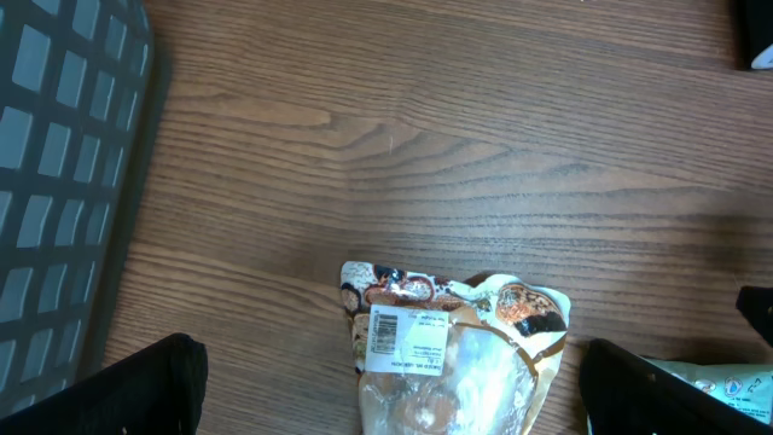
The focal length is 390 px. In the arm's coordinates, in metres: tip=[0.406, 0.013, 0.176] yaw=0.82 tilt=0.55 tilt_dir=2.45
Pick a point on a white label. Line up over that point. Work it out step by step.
White label: at (406, 331)
Going straight down, the gripper lands at: (396, 294)
Error right in the image: about 0.006 m
Error up in the image: about -0.021 m
Image right, in the arm's axes = (cos(yaw), sin(yaw)) = (cos(0.82), sin(0.82)) = (0.682, 0.731)
Image up, in the arm's axes = (-sin(yaw), cos(yaw)) = (-0.731, 0.682)
Move = error right * image right + error up * image up = 0.006 * (0.682, 0.731) + (-0.021) * (-0.731, 0.682) = (0.019, -0.010) m
Target = tip + move = (0.406, 0.013) + (0.019, -0.010) = (0.425, 0.003) m
Length of the move = sqrt(0.019^2 + (-0.010)^2) = 0.021 m
Lined up to begin with (within 0.02 m)? 0.021 >= 0.02, so no
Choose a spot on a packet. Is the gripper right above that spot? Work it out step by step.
Packet: at (457, 343)
Going straight down, the gripper lands at: (396, 294)
Error right in the image: about 0.039 m
Error up in the image: about -0.031 m
Image right, in the arm's axes = (cos(yaw), sin(yaw)) = (cos(0.82), sin(0.82)) = (0.682, 0.731)
Image up, in the arm's axes = (-sin(yaw), cos(yaw)) = (-0.731, 0.682)
Move = error right * image right + error up * image up = 0.039 * (0.682, 0.731) + (-0.031) * (-0.731, 0.682) = (0.049, 0.007) m
Target = tip + move = (0.406, 0.013) + (0.049, 0.007) = (0.455, 0.020) m
Length of the move = sqrt(0.049^2 + 0.007^2) = 0.049 m
Lined up (within 0.02 m)? 0.049 >= 0.02, so no
